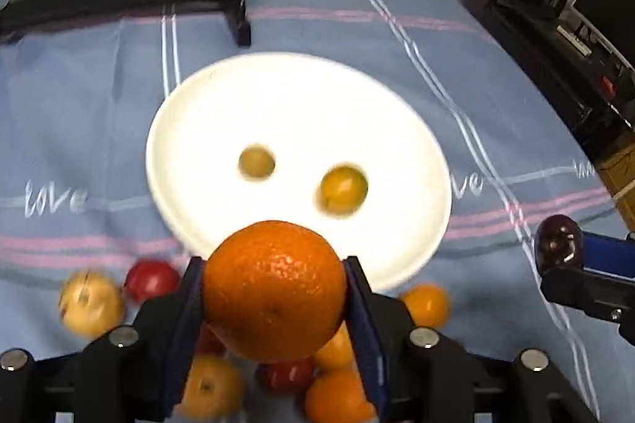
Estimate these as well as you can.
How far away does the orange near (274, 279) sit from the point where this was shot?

9.6 cm

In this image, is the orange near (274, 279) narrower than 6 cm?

yes

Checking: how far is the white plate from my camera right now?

36.9 cm

